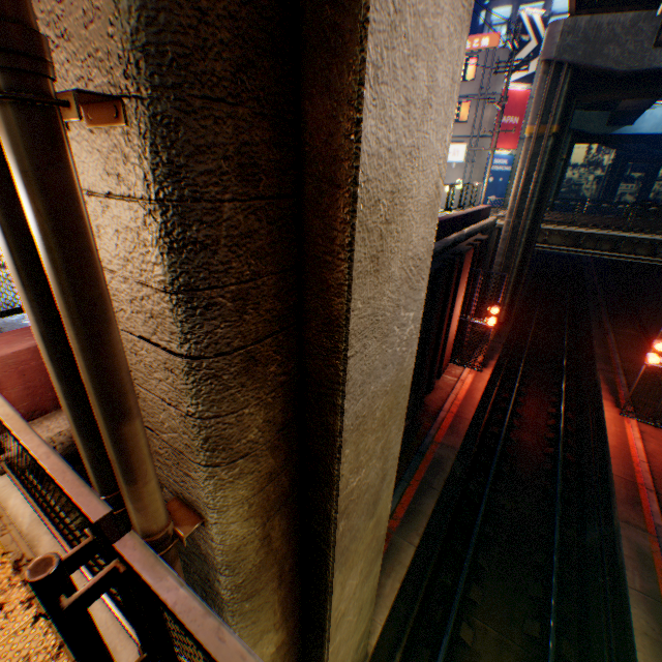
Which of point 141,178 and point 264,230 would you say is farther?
point 264,230

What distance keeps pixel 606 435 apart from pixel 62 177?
16686mm

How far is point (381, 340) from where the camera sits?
2.61 m

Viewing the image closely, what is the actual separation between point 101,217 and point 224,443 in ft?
4.76

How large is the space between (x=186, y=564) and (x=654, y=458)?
50.6 feet

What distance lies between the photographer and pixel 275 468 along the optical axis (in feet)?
8.29

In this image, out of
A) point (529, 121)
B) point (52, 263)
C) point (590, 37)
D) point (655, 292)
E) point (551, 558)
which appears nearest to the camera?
point (52, 263)

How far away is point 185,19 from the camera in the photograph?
4.03ft

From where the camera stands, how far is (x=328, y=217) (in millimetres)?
1894

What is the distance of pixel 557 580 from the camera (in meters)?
9.05

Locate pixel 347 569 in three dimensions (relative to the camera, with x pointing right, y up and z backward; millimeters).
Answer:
(174, -2583, -3586)

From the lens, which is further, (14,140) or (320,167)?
(320,167)

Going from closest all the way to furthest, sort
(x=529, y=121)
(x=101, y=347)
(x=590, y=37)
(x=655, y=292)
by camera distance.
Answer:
1. (x=101, y=347)
2. (x=590, y=37)
3. (x=529, y=121)
4. (x=655, y=292)

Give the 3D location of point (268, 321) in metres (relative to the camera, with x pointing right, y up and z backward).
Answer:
(-0.38, 0.06, -2.00)

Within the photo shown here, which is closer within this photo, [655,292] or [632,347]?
[632,347]

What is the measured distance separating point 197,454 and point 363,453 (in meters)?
1.48

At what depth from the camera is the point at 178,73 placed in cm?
128

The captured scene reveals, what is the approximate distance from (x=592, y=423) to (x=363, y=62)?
17525 mm

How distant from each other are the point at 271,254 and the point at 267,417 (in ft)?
3.60

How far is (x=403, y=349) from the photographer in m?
3.19

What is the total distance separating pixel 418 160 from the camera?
7.51 feet

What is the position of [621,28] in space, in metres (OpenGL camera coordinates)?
(12.52, 13.05, -14.28)

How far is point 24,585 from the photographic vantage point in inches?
80.5
